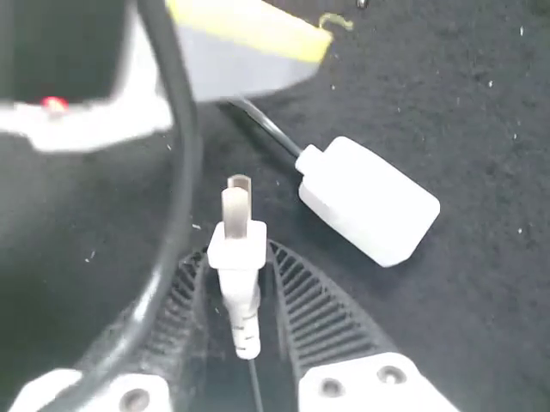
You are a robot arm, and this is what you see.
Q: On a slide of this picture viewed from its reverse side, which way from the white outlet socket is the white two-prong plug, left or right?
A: right
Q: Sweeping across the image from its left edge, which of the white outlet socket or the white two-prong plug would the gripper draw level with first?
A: the white two-prong plug
